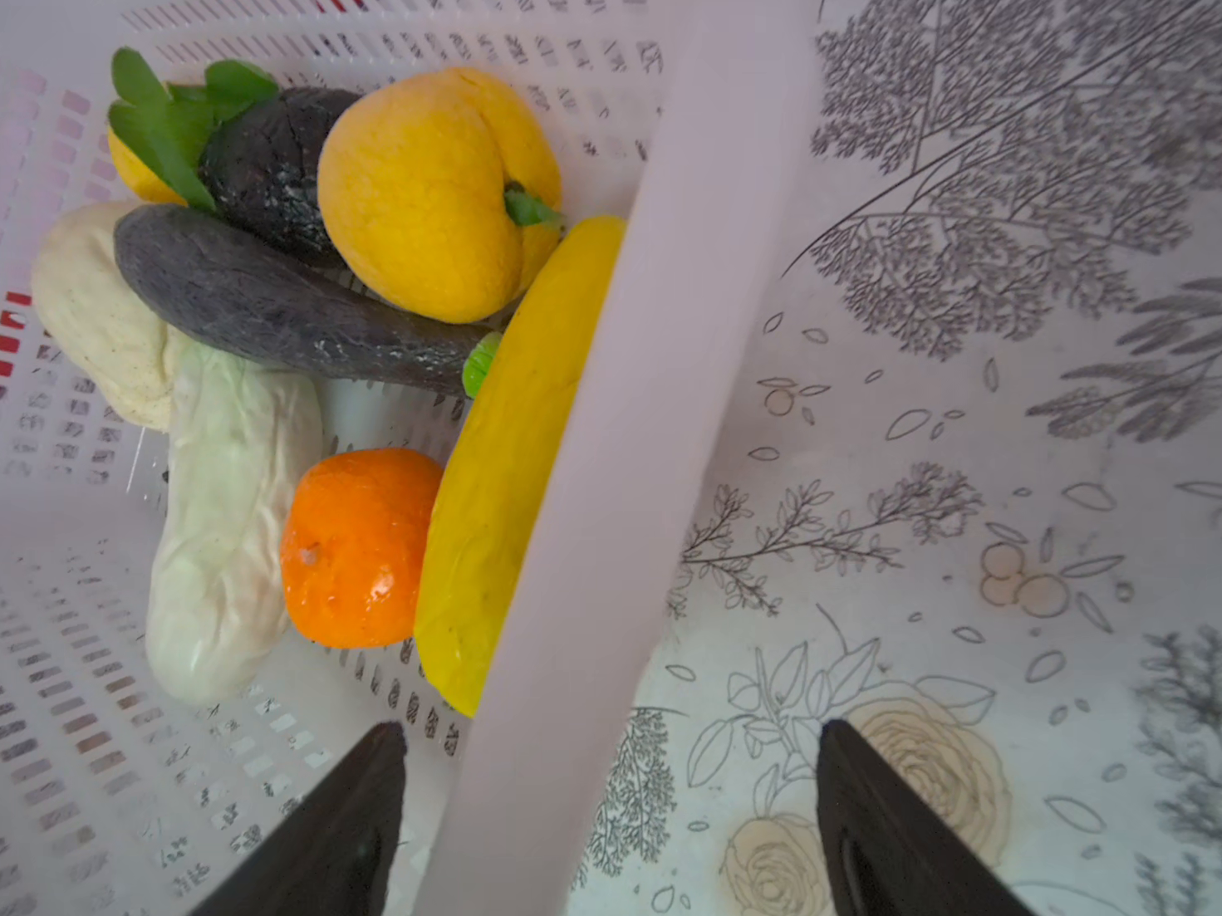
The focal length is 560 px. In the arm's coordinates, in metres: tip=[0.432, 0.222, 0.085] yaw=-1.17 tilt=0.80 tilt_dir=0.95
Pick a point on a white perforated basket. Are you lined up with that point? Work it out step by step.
White perforated basket: at (43, 809)
Going straight down, the gripper lands at: (607, 756)
Offset right in the picture ≈ -0.184 m
Offset up in the picture ≈ -0.038 m
Picture right, in the arm's axes = (cos(yaw), sin(yaw)) = (cos(-1.17), sin(-1.17)) = (0.390, -0.921)
Picture up, in the arm's axes = (-sin(yaw), cos(yaw)) = (0.921, 0.390)
Move = offset right × picture right + offset up × picture up = -0.184 × (0.390, -0.921) + (-0.038) × (0.921, 0.390) = (-0.107, 0.155) m
Target = tip + move = (0.432, 0.222) + (-0.107, 0.155) = (0.325, 0.377) m
Distance to move = √((-0.107)² + 0.155²) = 0.188 m
Lined up (within 0.02 m)? 0.188 ≥ 0.02, so no
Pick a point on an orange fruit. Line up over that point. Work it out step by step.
Orange fruit: at (353, 542)
Going straight down, the gripper lands at: (607, 756)
Offset right in the picture ≈ -0.086 m
Offset up in the picture ≈ 0.034 m
Picture right, in the arm's axes = (cos(yaw), sin(yaw)) = (cos(-1.17), sin(-1.17)) = (0.390, -0.921)
Picture up, in the arm's axes = (-sin(yaw), cos(yaw)) = (0.921, 0.390)
Move = offset right × picture right + offset up × picture up = -0.086 × (0.390, -0.921) + 0.034 × (0.921, 0.390) = (-0.002, 0.092) m
Target = tip + move = (0.432, 0.222) + (-0.002, 0.092) = (0.430, 0.314) m
Distance to move = √((-0.002)² + 0.092²) = 0.092 m
Already lined up (within 0.02 m)? 0.092 ≥ 0.02, so no
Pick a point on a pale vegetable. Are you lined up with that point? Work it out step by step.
Pale vegetable: at (99, 320)
Going straight down, the gripper lands at: (607, 756)
Offset right in the picture ≈ -0.197 m
Offset up in the picture ≈ 0.106 m
Picture right, in the arm's axes = (cos(yaw), sin(yaw)) = (cos(-1.17), sin(-1.17)) = (0.390, -0.921)
Picture up, in the arm's axes = (-sin(yaw), cos(yaw)) = (0.921, 0.390)
Move = offset right × picture right + offset up × picture up = -0.197 × (0.390, -0.921) + 0.106 × (0.921, 0.390) = (0.021, 0.223) m
Target = tip + move = (0.432, 0.222) + (0.021, 0.223) = (0.453, 0.445) m
Distance to move = √(0.021² + 0.223²) = 0.224 m
Lined up (within 0.02 m)? 0.224 ≥ 0.02, so no
